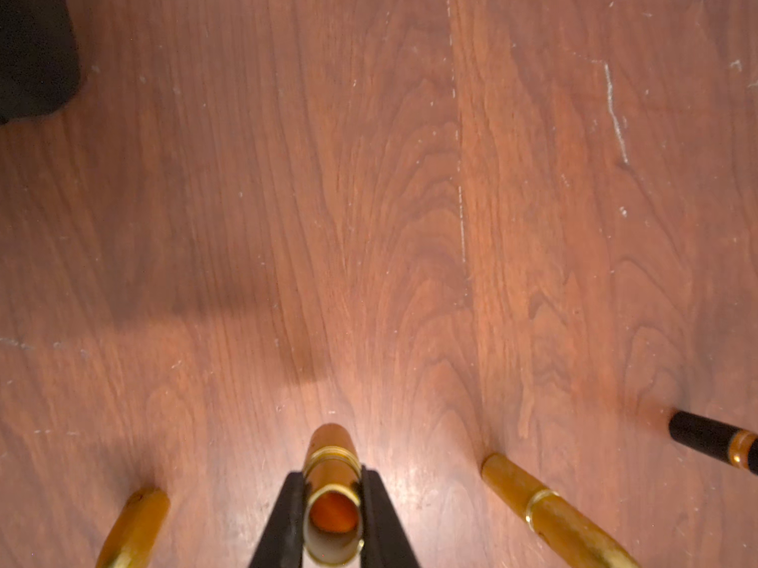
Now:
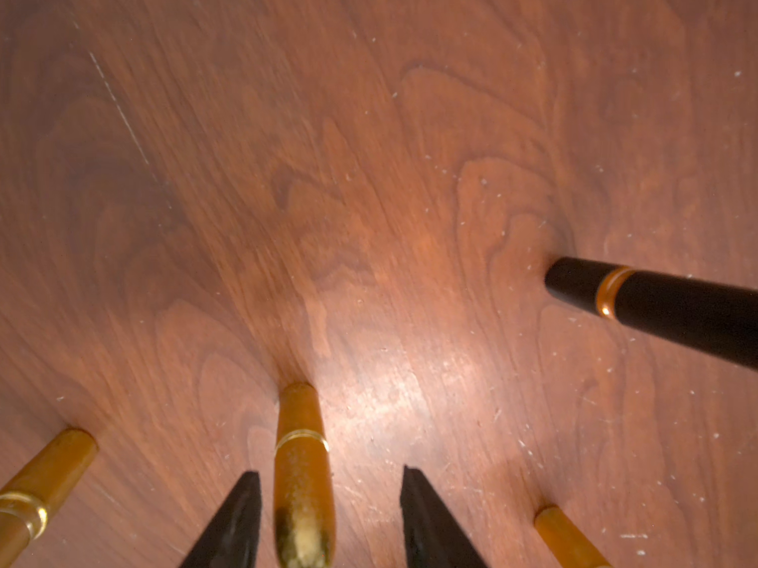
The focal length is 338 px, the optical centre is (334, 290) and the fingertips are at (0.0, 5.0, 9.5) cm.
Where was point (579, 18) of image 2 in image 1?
[712, 264]
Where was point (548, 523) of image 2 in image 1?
out of view
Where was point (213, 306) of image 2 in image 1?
[465, 373]
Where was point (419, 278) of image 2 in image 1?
[596, 397]
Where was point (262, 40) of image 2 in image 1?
[552, 215]
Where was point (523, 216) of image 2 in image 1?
[664, 373]
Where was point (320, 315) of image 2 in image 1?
[529, 403]
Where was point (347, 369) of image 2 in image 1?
[534, 453]
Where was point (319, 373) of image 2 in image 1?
[514, 449]
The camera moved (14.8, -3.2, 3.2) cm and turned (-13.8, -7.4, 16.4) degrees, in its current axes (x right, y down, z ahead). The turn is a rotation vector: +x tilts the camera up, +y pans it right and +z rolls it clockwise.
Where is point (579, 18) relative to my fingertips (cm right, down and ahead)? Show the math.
In image 1: (712, 264)
Lens distortion: small
Corrected for the turn = (712, 264) rotated by (13.8, 7.4, -16.4) degrees = (833, 17)
Disparity in x = 833 - 579 = 254 px
Pixels from centre = 833 - 334 = 499 px
Depth = (focal length * move right - pixels from centre * move ahead) / disparity = (338 * 14.8 - 499 * 3.2) / 254 = (5002.4 - 1596.8) / 254 = 3405.6 / 254 = 13.4 cm
Right of the camera ≈ 9.7 cm
Down from the camera ≈ -10.2 cm
From the fingertips = (right, down, depth) - fingertips = (9.7, -10.2, 13.4) - (0.0, 5.0, 9.5) = (9.7, -15.2, 3.9) cm
Would closing now pinch that exact spot? no
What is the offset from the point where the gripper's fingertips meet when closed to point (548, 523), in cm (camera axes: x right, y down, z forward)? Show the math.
In image 1: out of view, so can't triangulate
Estimated depth ≈ 18.4 cm
Right of the camera ≈ 11.7 cm
Down from the camera ≈ 11.9 cm
From the fingertips = (right, down, depth) - fingertips = (11.7, 11.9, 18.4) - (0.0, 5.0, 9.5) = (11.7, 6.9, 8.9) cm
Would closing now pinch that exact spot? no
